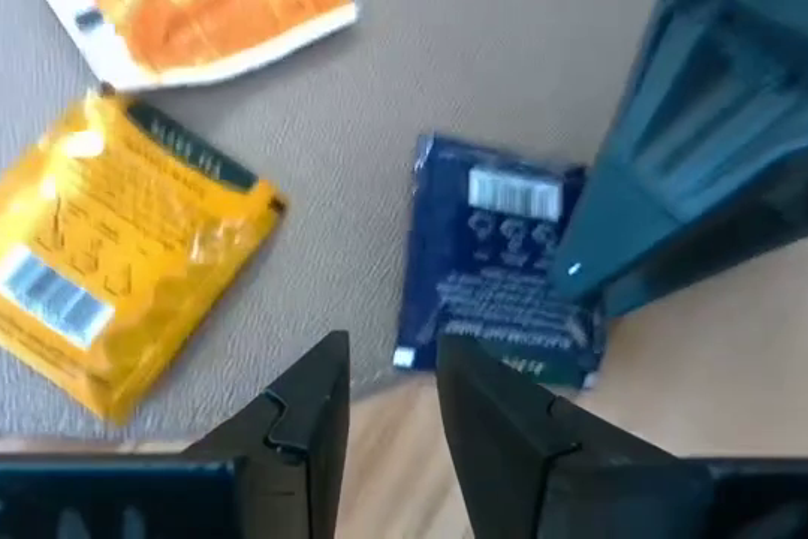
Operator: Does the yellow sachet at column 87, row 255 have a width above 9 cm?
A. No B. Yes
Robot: A
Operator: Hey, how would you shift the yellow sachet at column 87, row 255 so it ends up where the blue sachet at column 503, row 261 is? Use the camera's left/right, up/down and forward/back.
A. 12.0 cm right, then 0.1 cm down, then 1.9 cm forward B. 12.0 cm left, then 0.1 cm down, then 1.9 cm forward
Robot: A
